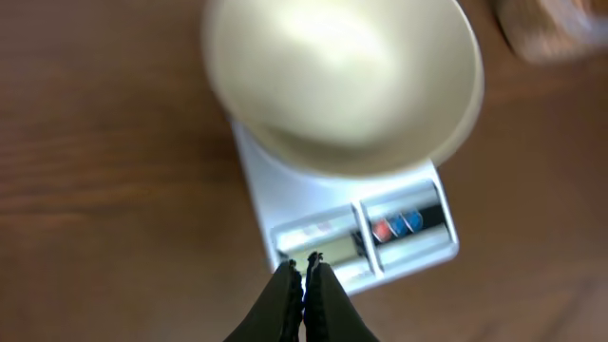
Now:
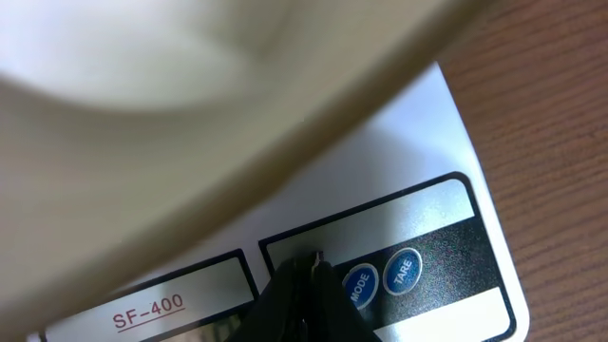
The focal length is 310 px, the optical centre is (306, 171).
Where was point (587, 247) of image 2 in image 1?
[476, 219]
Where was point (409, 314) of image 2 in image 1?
[414, 235]
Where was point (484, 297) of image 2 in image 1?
[440, 230]
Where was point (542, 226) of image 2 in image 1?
[460, 209]
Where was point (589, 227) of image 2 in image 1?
[477, 211]
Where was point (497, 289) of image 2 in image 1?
[444, 227]
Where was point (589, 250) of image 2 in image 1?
[477, 220]
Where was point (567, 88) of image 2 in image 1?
[468, 155]
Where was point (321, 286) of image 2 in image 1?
on the gripper
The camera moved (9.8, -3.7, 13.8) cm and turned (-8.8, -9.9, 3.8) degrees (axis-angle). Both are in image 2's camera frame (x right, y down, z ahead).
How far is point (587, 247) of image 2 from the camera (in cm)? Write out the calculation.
Same point in image 1: (476, 219)
Lens distortion: small
Without the rotation = (476, 219) rotated by (8.8, 9.9, -3.8) degrees = (553, 159)
Shift in y = 159 − 247 = -88 px
Pixels from centre = 159 − 171 = -12 px
Depth = (focal length × move down − pixels from centre × move ahead) ÷ shift = (310 × (-3.7) − (-12) × 13.8) ÷ (-88) = (-1147 − (-165.6)) ÷ (-88) = -981.4 ÷ (-88) = 11.2 cm
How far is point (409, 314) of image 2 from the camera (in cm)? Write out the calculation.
Same point in image 1: (414, 235)
Lens distortion: small
Without the rotation = (414, 235) rotated by (8.8, 9.9, -3.8) degrees = (479, 180)
Shift in y = 180 − 314 = -134 px
Pixels from centre = 180 − 171 = 9 px
Depth = (focal length × move down − pixels from centre × move ahead) ÷ shift = (310 × (-3.7) − 9 × 13.8) ÷ (-134) = (-1147 − 124.2) ÷ (-134) = -1271.2 ÷ (-134) = 9.5 cm
